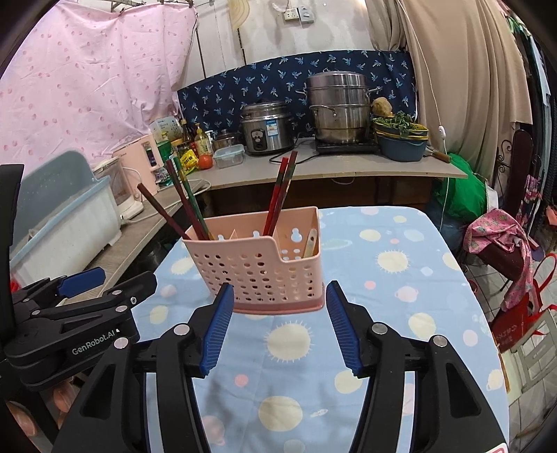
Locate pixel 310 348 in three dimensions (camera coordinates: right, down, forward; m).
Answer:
(0.042, 0.157, 0.265)

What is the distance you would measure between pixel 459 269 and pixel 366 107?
2.473ft

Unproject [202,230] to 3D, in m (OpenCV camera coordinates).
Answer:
(-0.121, -0.006, 0.320)

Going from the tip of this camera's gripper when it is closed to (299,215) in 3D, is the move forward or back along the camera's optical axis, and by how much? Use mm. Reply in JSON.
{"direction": "forward", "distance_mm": 166}

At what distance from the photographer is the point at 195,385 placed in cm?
23.4

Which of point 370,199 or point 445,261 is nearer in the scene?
point 445,261

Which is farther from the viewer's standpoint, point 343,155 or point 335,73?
point 343,155

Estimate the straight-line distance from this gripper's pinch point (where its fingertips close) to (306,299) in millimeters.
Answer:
191

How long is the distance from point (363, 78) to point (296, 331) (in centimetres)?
94.5

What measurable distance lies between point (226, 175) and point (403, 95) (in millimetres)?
1011

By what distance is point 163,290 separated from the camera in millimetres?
405

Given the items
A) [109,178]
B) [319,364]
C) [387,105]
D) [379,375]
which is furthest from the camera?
[387,105]

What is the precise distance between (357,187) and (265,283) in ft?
2.224

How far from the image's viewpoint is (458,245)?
88.1 centimetres

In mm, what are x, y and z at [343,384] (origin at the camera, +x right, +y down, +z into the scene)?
(78, 186, 212)

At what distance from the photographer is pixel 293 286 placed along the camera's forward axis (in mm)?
292

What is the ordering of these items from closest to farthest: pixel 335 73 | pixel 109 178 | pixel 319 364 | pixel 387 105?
1. pixel 319 364
2. pixel 109 178
3. pixel 335 73
4. pixel 387 105

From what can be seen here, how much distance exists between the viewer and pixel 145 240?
485 millimetres

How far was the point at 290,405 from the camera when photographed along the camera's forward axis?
202mm

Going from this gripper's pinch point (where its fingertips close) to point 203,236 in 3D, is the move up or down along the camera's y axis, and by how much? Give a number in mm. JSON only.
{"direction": "up", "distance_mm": 34}

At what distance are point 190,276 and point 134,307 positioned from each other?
0.151m

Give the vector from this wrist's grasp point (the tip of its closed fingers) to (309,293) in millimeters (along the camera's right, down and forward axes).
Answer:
(41, 48, 171)

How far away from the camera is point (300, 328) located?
0.967 feet

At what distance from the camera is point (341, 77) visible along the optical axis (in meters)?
0.665

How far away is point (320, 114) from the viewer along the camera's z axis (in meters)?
0.797

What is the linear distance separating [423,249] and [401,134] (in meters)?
0.498
